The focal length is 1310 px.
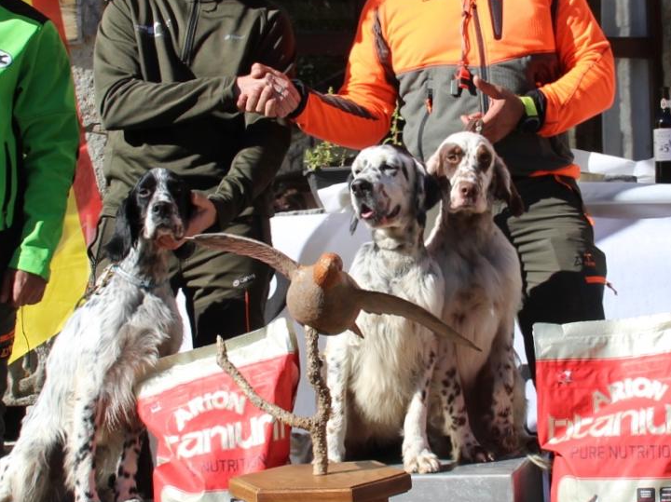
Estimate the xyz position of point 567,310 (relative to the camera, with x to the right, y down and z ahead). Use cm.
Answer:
(58, 15, 331)

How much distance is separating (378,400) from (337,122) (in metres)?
0.75

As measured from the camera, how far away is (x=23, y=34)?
3.35 m

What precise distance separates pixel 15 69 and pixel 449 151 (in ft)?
3.73

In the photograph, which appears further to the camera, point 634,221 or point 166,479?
point 634,221

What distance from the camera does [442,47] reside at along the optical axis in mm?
3359

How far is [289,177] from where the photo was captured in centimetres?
477

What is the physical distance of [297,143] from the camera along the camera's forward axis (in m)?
6.19

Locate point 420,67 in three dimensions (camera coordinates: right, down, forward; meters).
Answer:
(0.22, -0.47, 3.39)

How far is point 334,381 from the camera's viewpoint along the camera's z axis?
3.02 m

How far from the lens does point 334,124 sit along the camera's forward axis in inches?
131

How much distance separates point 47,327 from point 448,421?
7.94 feet

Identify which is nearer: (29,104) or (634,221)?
(29,104)

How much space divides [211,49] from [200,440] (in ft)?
3.30

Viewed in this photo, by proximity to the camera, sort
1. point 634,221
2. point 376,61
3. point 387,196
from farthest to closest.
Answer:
point 634,221
point 376,61
point 387,196

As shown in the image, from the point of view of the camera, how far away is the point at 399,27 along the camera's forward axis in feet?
11.3

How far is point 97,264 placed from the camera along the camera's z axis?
3.27 metres

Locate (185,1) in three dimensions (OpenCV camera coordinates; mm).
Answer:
(-391, -652, 3411)

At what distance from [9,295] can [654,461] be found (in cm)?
160

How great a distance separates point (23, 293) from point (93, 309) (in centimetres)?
21

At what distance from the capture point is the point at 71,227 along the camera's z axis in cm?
519

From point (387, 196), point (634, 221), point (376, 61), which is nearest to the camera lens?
point (387, 196)
